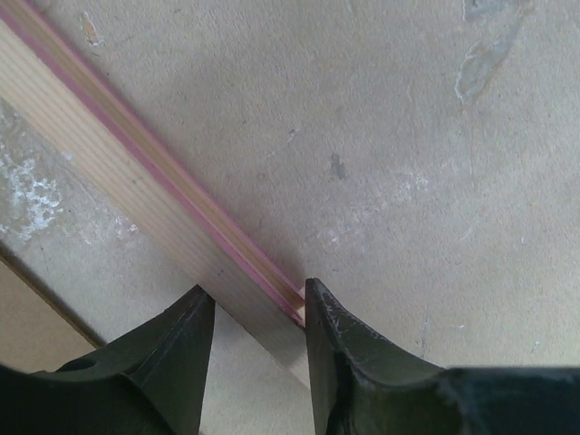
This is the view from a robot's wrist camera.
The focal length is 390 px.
1. Depth to the spot at pixel (165, 261), please.
(A) 308 mm (B) 143 mm
B
2. Distance of the spot at pixel (138, 295) from the lens?
(A) 144 mm (B) 483 mm (C) 216 mm (D) 323 mm
A
3. Give an estimate of the distance between the spot at pixel (165, 261) and the spot at pixel (387, 131).
(A) 159 mm (B) 95 mm
B
4. The spot at pixel (561, 324) is how far from the spot at pixel (543, 22)?
(A) 137 mm (B) 74 mm (C) 253 mm
A
5. From this vantage point, how far off is the spot at pixel (561, 324)?
(A) 486 mm (B) 189 mm (C) 303 mm (D) 118 mm
B
